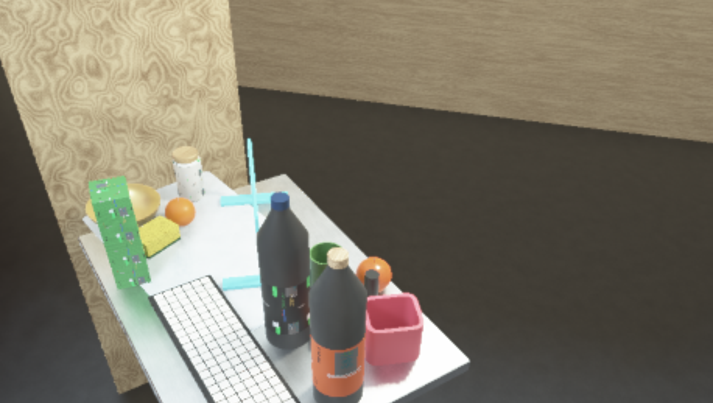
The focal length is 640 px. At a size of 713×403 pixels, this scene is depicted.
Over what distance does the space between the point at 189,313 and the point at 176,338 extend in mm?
63

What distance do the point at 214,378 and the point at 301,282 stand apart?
0.227 m

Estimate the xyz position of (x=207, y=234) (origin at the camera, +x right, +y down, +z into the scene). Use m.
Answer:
(-0.332, 0.075, 1.448)

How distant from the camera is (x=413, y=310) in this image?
45.91 inches

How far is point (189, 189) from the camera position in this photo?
4.981 feet

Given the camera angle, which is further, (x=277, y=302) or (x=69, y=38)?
(x=69, y=38)

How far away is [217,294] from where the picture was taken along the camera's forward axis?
1.263 m

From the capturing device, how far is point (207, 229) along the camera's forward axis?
1.462 metres

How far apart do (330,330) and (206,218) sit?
647 mm

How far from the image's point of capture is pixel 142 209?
151.1 cm

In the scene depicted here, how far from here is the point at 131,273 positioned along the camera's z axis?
128.3cm

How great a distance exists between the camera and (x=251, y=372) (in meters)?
1.103

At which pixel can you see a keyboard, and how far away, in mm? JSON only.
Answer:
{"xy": [231, 369], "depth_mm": 1108}

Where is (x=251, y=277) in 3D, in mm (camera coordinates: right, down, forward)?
(-215, 158, 1314)

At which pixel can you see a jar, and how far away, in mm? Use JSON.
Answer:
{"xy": [189, 173], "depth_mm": 1495}

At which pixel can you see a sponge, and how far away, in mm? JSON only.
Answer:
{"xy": [158, 235], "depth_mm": 1374}

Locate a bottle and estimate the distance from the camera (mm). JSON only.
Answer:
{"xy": [284, 274], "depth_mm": 1065}

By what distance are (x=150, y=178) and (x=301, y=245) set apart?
880 millimetres

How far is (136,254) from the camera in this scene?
4.145 ft
